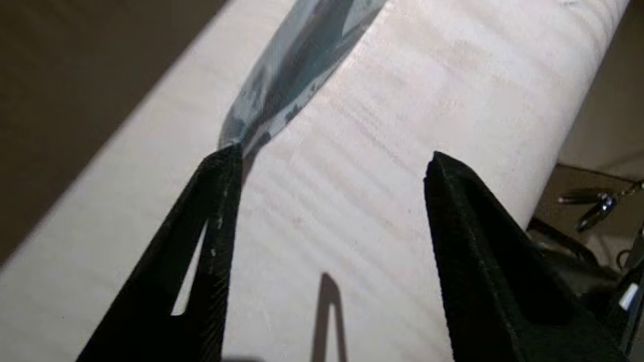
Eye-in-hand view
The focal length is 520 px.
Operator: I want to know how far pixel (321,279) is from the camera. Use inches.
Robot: 9.4 in
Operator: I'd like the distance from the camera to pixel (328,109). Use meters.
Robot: 0.269 m
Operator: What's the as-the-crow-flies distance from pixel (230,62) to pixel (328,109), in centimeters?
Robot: 5.7 cm
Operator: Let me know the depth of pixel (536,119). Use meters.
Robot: 0.294 m
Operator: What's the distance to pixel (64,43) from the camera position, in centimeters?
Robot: 25.3 cm
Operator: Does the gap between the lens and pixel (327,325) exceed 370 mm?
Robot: no
